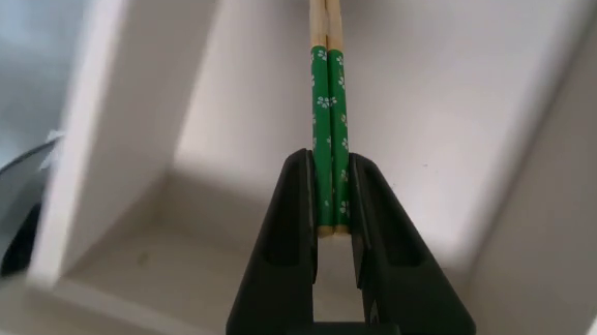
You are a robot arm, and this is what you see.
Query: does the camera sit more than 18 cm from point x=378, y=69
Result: Yes.
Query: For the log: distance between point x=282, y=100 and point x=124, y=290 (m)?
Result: 0.21 m
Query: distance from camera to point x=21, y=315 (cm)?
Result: 20 cm or so.
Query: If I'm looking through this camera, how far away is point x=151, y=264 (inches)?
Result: Roughly 11 in from the viewpoint.
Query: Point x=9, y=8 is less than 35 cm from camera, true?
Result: No.
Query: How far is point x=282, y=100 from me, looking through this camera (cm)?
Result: The camera is 33 cm from point x=282, y=100.
